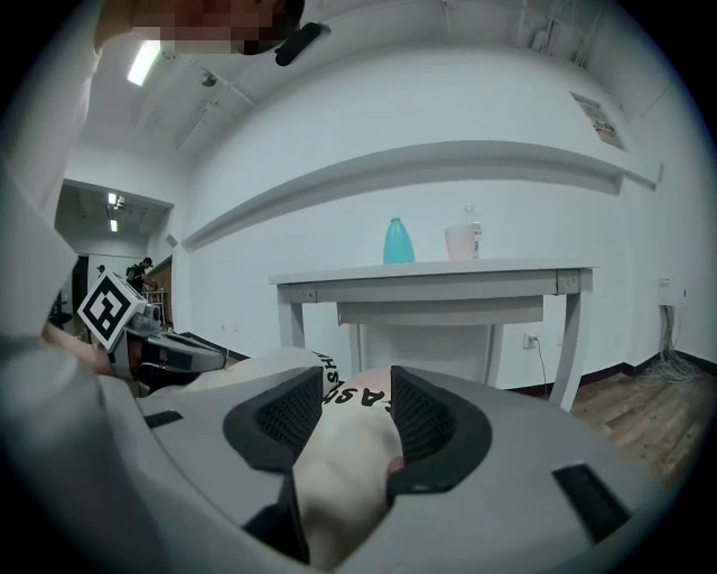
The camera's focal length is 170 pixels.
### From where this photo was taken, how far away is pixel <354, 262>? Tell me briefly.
From the viewpoint of this photo, pixel <354, 262> is 1.054 meters away.

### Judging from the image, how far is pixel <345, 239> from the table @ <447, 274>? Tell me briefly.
The distance separating pixel <345, 239> and the table @ <447, 274> is roughly 0.860 meters.

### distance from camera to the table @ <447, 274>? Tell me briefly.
Seen from the camera, the table @ <447, 274> lies at a depth of 0.300 meters.

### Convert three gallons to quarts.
Three gallons is 12 quarts.

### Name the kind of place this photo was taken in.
An indoor room with white walls.

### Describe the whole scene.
A gripper with dark, textured pads is holding a pale object with black lettering in a white-walled room. Beyond it, a white table holds a teal bottle-shaped container, a pale pink cup-like container and a clear bottle-like item. On the left, there is a black-and-white square marker, and someone is visible in the background.

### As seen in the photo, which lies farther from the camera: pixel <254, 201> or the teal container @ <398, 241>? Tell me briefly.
Comparing pixel <254, 201> with the teal container @ <398, 241>, the object at greater depth is pixel <254, 201>.

